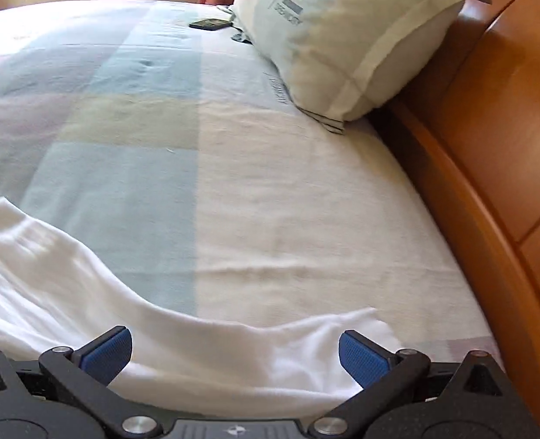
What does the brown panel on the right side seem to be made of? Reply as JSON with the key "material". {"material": "wood"}
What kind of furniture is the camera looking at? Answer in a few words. A bed
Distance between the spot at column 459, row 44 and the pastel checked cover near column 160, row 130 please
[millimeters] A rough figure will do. 466 mm
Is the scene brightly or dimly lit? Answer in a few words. Brightly lit
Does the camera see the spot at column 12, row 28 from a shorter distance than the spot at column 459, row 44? No
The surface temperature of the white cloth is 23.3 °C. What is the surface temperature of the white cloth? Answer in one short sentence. The white cloth's surface temperature is 23.3 °C.
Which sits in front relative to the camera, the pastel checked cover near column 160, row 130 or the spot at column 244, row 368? The spot at column 244, row 368
